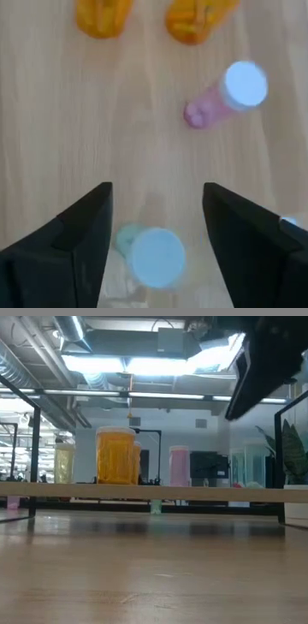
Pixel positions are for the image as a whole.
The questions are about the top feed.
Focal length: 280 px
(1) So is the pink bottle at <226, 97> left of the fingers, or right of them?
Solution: Looks like right.
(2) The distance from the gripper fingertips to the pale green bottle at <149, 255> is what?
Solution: About 2.9 cm straight-line.
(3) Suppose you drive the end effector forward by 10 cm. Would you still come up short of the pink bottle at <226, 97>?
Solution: No.
